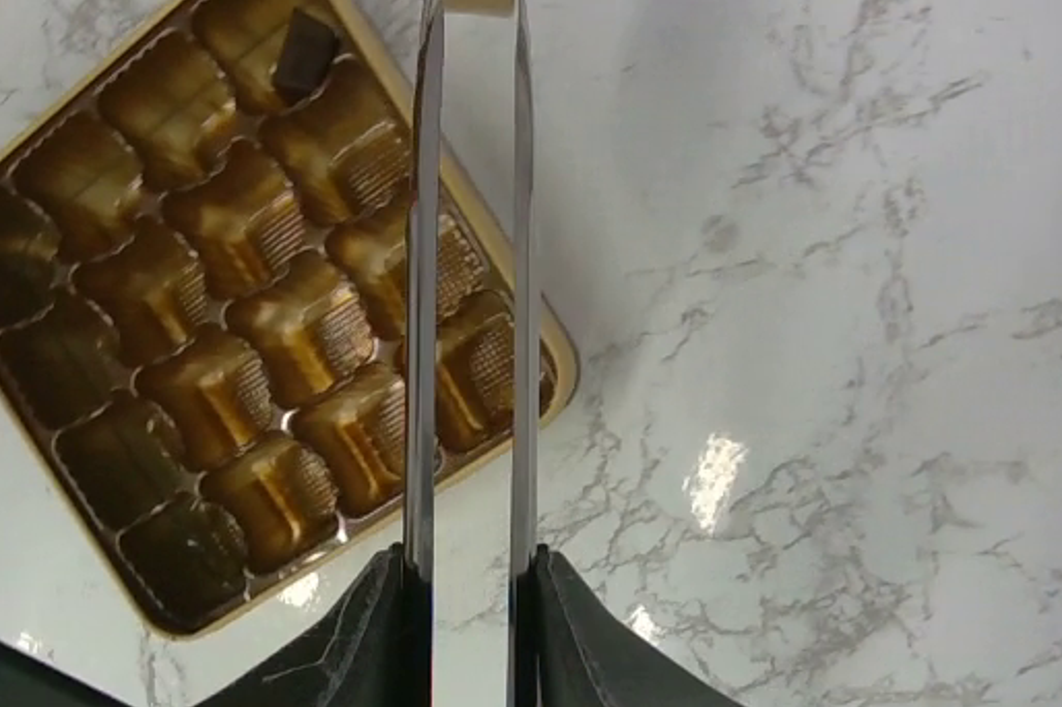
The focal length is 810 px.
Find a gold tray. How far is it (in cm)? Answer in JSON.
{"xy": [168, 269], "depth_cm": 29.8}
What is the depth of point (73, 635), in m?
0.368
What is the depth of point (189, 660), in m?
0.358
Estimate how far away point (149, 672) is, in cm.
36.3
